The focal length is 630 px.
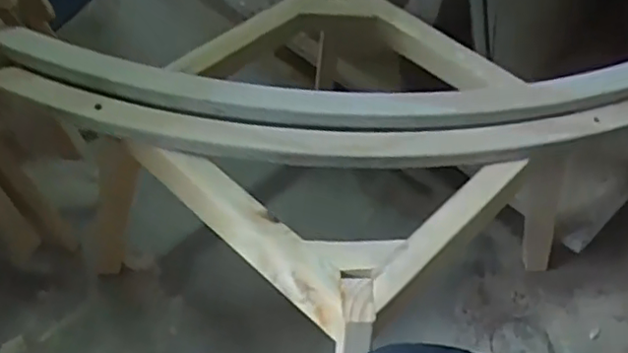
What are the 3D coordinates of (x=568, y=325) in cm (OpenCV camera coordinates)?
(44.5, 26.1, 107.7)

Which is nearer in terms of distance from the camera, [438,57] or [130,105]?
[130,105]

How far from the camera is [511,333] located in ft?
3.45

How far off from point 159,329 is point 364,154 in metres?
0.49

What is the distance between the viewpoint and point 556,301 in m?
1.12

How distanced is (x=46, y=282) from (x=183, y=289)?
0.24 m

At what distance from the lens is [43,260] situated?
1.07 meters

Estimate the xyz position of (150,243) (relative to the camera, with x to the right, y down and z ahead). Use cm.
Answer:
(-26.9, 10.9, 104.6)

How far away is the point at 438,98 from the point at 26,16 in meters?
0.73

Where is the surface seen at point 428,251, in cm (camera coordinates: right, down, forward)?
(12.9, 8.4, 69.9)

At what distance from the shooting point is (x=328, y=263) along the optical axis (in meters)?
0.67

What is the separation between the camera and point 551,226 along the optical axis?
115.4cm

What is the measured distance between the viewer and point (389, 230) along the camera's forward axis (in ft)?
3.93

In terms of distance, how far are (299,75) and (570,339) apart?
0.74 meters

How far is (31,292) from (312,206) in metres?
0.49

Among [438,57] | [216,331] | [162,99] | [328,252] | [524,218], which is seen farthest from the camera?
[524,218]

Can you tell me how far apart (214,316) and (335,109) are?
0.44 meters

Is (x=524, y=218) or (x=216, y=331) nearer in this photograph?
(x=216, y=331)

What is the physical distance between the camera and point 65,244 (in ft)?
3.55

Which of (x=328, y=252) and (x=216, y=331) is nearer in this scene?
(x=328, y=252)

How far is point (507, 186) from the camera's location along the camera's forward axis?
30.57 inches

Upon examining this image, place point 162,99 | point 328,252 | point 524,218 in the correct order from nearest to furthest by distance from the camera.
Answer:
point 328,252
point 162,99
point 524,218

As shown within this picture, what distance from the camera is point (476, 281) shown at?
1175mm
